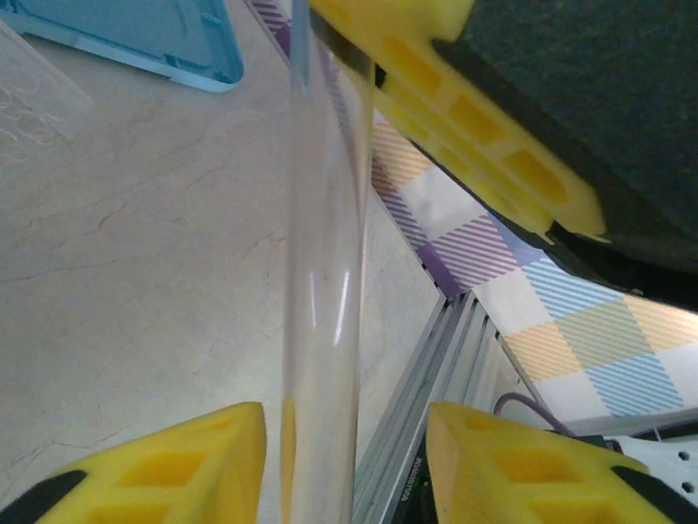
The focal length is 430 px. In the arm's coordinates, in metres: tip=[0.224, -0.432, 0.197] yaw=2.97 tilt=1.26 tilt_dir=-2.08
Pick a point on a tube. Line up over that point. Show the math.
Tube: at (331, 93)
Spot straight below the gripper: (62, 512)
Gap right in the image ≈ -0.042 m, after correcting for the viewing angle (in raw pixels, the point is right of the landing spot)
Gap up in the image ≈ 0.036 m
Image right, in the arm's axes = (cos(yaw), sin(yaw)) = (cos(2.97), sin(2.97)) = (-0.985, 0.171)
Image up, in the arm's axes = (-sin(yaw), cos(yaw)) = (-0.171, -0.985)
Move = gap right × image right + gap up × image up = -0.042 × (-0.985, 0.171) + 0.036 × (-0.171, -0.985) = (0.035, -0.043) m
Goal = tip + move = (0.224, -0.432) + (0.035, -0.043) = (0.259, -0.475) m
Length of the move = √(0.035² + (-0.043)²) = 0.055 m
Lined up before moving (within 0.02 m)? 0.055 ≥ 0.02, so no
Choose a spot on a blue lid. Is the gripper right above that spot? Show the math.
Blue lid: at (180, 40)
Spot straight below the gripper: (62, 512)
Gap right in the image ≈ -0.042 m, after correcting for the viewing angle (in raw pixels, the point is right of the landing spot)
Gap up in the image ≈ 0.342 m
Image right, in the arm's axes = (cos(yaw), sin(yaw)) = (cos(2.97), sin(2.97)) = (-0.985, 0.171)
Image up, in the arm's axes = (-sin(yaw), cos(yaw)) = (-0.171, -0.985)
Move = gap right × image right + gap up × image up = -0.042 × (-0.985, 0.171) + 0.342 × (-0.171, -0.985) = (-0.017, -0.344) m
Goal = tip + move = (0.224, -0.432) + (-0.017, -0.344) = (0.207, -0.776) m
Length of the move = √((-0.017)² + (-0.344)²) = 0.344 m
Lined up (within 0.02 m)? 0.344 ≥ 0.02, so no
